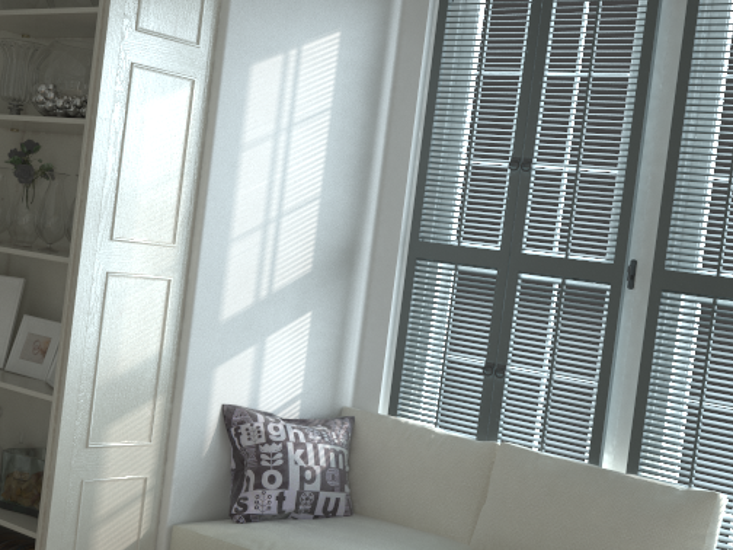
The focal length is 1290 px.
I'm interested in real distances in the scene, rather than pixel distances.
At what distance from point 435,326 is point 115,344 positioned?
3.59ft

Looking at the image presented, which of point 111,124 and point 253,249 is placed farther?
point 253,249

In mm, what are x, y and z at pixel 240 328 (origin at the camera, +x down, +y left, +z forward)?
(170, 399, 4153)

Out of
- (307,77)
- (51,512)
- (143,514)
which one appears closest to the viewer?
(51,512)

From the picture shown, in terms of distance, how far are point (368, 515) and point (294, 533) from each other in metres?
0.44

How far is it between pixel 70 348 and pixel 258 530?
2.59 ft

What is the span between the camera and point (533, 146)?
413 cm

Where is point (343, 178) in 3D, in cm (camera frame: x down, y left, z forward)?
(-33, 8, 443)

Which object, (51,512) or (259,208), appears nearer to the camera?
(51,512)

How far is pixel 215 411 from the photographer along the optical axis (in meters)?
4.11

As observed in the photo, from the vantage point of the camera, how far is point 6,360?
4.59m

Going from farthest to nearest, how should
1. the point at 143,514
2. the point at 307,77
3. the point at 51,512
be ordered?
1. the point at 307,77
2. the point at 143,514
3. the point at 51,512

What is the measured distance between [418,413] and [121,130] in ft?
4.54

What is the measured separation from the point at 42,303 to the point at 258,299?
800 mm

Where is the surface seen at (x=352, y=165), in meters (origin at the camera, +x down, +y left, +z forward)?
(-0.38, 0.05, 4.46)

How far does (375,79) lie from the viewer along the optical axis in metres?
4.50

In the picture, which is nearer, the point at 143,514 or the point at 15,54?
the point at 143,514

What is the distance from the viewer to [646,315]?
3.82 metres

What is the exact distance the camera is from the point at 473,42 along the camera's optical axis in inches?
174

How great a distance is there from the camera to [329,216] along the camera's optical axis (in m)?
4.40

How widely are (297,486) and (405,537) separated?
38cm

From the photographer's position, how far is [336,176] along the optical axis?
4404 mm

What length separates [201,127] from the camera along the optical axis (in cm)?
399
